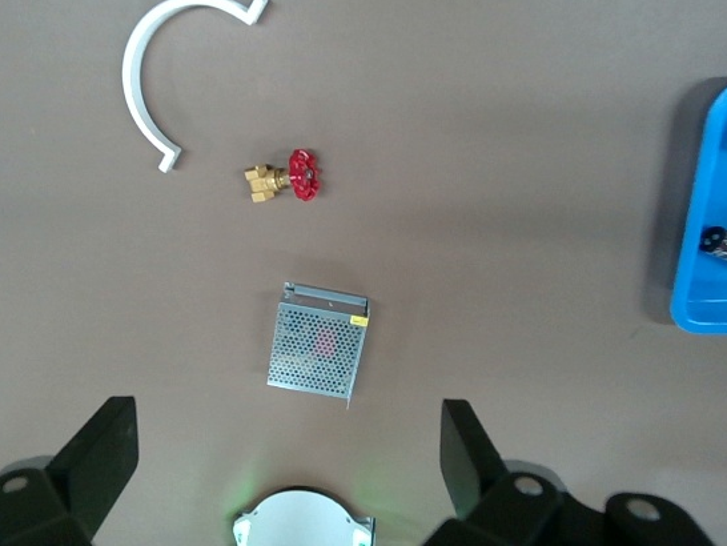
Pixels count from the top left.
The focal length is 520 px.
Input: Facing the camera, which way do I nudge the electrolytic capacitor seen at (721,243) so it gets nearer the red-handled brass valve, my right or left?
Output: right
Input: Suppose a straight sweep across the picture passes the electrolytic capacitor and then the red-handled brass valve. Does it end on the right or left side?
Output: left
